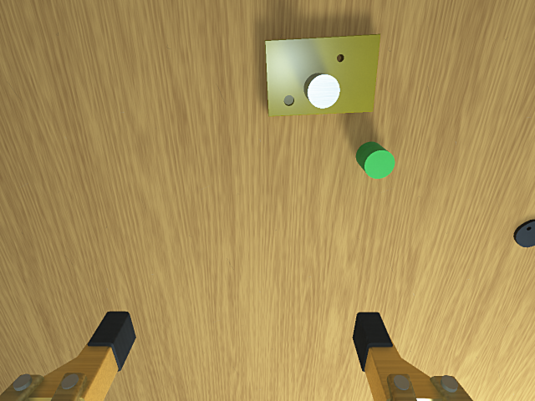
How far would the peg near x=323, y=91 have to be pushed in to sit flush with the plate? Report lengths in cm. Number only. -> 2.8
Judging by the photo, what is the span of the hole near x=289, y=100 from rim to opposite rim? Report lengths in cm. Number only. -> 0.8
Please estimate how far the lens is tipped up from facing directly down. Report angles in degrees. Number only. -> 25
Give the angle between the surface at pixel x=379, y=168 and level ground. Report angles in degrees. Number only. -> 0
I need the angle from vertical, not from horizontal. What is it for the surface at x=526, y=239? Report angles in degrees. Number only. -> 90
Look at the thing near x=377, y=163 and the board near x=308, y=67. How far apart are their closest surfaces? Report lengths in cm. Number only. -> 2.6
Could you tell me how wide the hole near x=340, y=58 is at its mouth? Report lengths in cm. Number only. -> 0.5
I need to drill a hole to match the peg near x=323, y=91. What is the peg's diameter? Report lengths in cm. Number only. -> 2.1
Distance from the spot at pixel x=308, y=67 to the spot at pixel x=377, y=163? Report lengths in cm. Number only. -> 8.8
